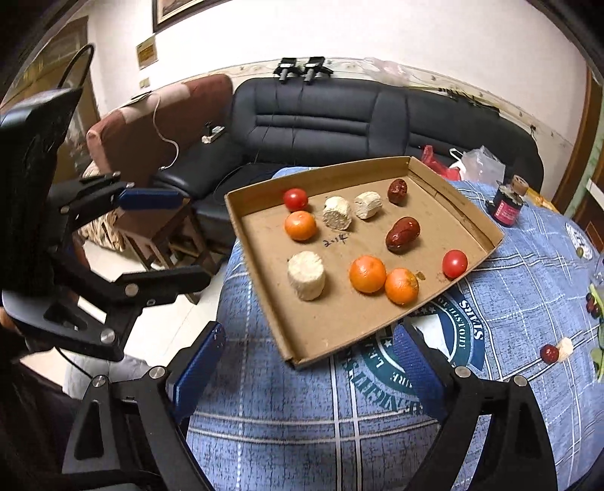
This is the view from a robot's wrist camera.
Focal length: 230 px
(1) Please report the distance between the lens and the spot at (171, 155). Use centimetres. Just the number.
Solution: 96.3
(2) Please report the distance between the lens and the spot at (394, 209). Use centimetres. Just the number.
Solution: 29.4
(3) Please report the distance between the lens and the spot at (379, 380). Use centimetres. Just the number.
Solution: 16.5
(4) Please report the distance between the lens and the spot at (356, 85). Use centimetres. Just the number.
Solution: 90.2
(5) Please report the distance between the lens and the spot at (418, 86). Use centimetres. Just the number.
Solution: 88.4
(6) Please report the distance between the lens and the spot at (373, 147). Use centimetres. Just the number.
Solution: 99.1
